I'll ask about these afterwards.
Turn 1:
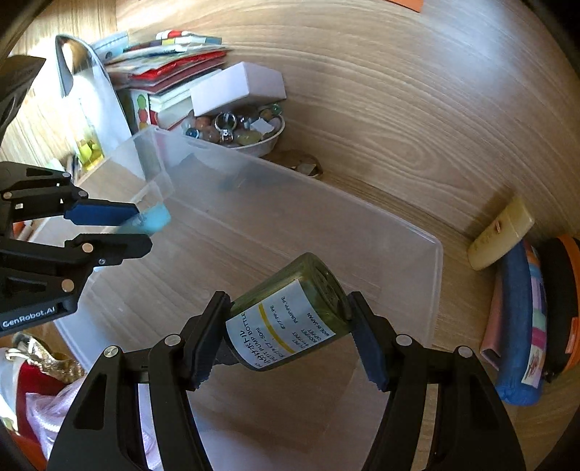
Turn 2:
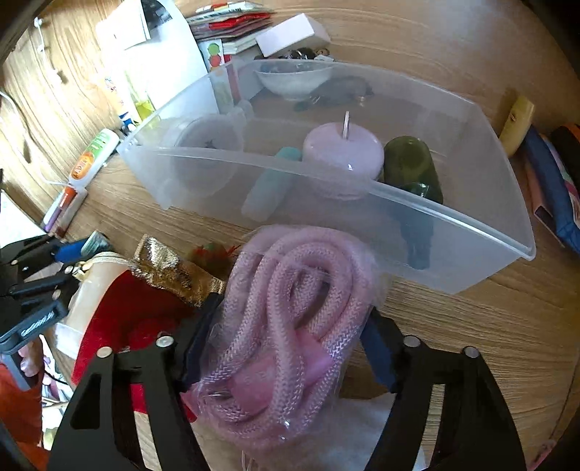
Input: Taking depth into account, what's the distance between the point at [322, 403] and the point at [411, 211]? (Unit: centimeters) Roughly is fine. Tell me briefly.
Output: Around 9cm.
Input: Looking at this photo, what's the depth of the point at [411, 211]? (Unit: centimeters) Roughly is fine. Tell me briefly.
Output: That's 8cm.
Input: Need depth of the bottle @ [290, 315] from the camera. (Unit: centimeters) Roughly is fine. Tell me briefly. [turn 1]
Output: Depth: 8cm.
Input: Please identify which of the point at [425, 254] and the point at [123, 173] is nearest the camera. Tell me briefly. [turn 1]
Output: Pretty sure it's the point at [425, 254].
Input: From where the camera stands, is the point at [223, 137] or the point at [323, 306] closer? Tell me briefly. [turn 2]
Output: Closer: the point at [323, 306]
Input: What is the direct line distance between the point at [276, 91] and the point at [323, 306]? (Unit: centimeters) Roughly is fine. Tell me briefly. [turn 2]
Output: The distance is about 23cm.
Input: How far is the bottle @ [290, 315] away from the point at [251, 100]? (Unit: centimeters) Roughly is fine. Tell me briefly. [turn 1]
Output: 19cm or so.
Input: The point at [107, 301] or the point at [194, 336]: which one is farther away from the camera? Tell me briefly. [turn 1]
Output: My answer is the point at [107, 301].
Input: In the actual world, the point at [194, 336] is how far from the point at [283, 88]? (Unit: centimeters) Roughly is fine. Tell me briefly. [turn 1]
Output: 24cm or so.
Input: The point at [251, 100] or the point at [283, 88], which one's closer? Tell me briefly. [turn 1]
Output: That's the point at [251, 100].
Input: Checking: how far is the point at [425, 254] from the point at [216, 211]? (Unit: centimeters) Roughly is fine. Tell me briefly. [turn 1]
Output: Roughly 18cm.
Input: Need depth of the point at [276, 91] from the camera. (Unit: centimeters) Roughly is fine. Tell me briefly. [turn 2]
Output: About 21cm from the camera.
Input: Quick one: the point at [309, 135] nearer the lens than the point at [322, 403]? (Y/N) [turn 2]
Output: N
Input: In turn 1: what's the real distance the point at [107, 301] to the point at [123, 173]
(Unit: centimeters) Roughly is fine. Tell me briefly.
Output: About 18cm apart.
